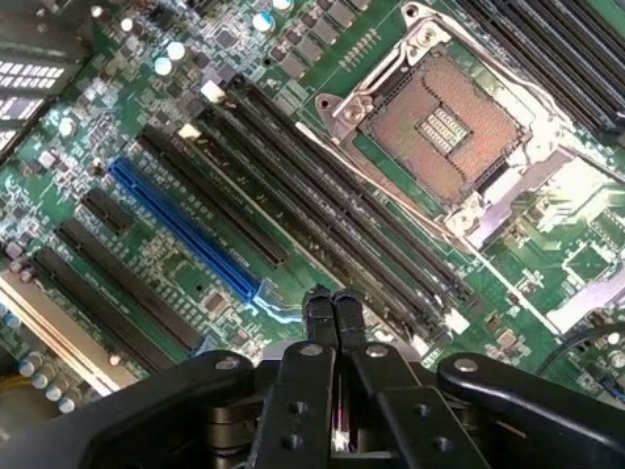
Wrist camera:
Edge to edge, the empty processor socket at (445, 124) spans 5.8 cm.
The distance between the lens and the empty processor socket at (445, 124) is 23.4 cm.
